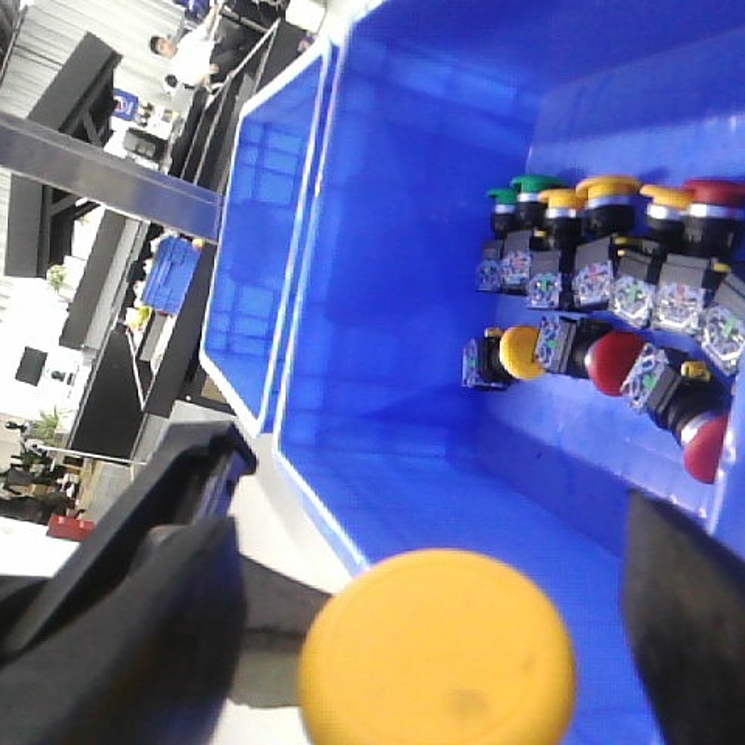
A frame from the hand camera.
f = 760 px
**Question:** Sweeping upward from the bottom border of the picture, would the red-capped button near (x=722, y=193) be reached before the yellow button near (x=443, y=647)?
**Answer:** No.

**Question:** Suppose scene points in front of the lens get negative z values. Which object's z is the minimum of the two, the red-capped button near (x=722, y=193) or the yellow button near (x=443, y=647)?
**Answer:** The red-capped button.

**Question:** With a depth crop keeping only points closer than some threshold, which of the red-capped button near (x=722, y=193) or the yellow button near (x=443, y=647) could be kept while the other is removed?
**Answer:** The yellow button.

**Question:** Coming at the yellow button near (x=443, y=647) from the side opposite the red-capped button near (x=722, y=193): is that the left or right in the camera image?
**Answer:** Left.

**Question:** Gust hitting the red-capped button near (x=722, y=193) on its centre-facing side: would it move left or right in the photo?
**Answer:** Right.

